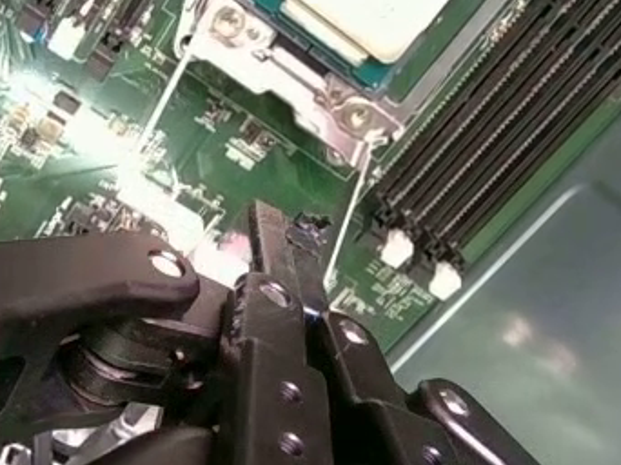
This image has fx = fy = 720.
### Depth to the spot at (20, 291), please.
8.5 cm

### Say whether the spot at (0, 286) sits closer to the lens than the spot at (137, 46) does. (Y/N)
Y

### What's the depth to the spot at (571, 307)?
20.8 cm

